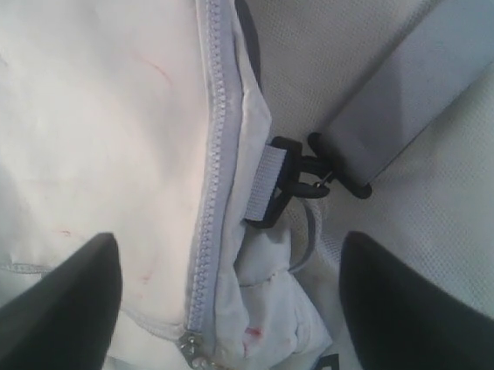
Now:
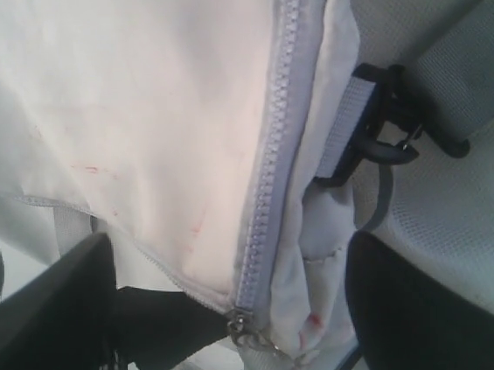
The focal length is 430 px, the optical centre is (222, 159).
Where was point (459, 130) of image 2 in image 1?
[363, 177]
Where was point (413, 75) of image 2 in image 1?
[327, 138]
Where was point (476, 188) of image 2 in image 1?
[384, 221]
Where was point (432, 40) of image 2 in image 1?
[337, 113]
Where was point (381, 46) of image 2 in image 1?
[303, 119]
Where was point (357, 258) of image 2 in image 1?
on the gripper
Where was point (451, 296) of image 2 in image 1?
on the gripper
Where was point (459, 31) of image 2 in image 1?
[353, 106]
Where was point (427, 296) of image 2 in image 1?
on the gripper
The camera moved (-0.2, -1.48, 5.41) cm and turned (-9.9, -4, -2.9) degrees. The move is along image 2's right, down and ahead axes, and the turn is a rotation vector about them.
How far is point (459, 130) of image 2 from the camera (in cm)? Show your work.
In image 1: (363, 177)
Lens distortion: small
Corrected for the turn = (363, 177) rotated by (9.9, 4, 2.9) degrees = (399, 110)
Disparity in x = 399 - 459 = -60 px
Pixels from centre = 399 - 222 = 177 px
Depth = (focal length * move right - pixels from centre * move ahead) / disparity = (430 * (-0.2) - 177 * 5.41) / (-60) = (-86 - 957.57) / (-60) = -1043.57 / (-60) = 17.4 cm
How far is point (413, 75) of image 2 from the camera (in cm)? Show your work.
In image 1: (327, 138)
Lens distortion: small
Corrected for the turn = (327, 138) rotated by (9.9, 4, 2.9) degrees = (365, 67)
Disparity in x = 365 - 413 = -48 px
Pixels from centre = 365 - 222 = 143 px
Depth = (focal length * move right - pixels from centre * move ahead) / disparity = (430 * (-0.2) - 143 * 5.41) / (-48) = (-86 - 773.63) / (-48) = -859.63 / (-48) = 17.9 cm
